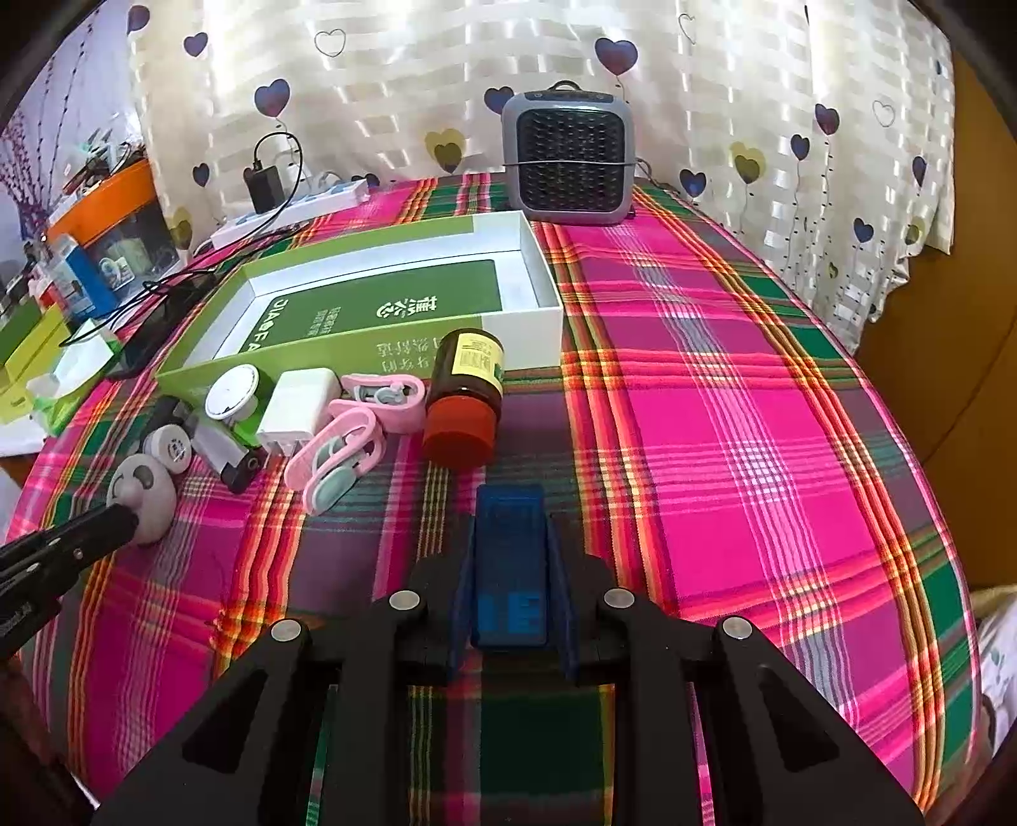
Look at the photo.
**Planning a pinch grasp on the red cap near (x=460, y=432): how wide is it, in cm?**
2.6

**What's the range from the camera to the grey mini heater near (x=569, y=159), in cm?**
27.6

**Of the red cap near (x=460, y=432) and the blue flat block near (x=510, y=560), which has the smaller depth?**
blue flat block

